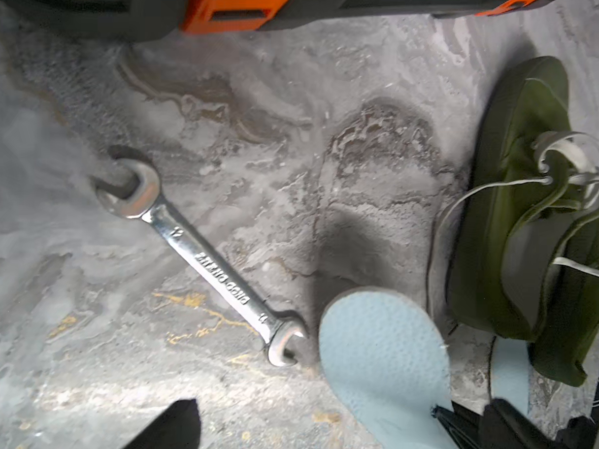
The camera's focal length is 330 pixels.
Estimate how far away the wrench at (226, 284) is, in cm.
19.1
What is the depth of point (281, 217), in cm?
20.8
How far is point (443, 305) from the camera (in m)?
0.32
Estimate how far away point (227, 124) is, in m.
0.18
